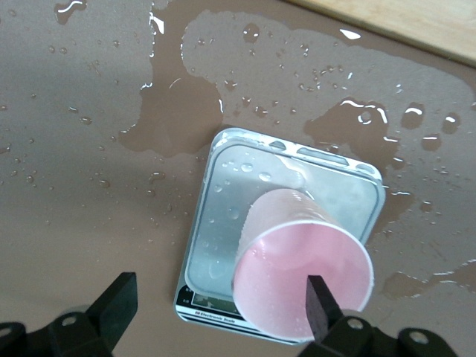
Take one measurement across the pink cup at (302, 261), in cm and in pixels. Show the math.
Actual size ~ 7.4 cm
Edge pixels: (250, 323), (336, 223)
Size in the image = sqrt((336 - 250)**2 + (323 - 223)**2) = 132 px
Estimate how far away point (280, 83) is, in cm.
23.9
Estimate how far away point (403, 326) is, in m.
0.317
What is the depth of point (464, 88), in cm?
23.7
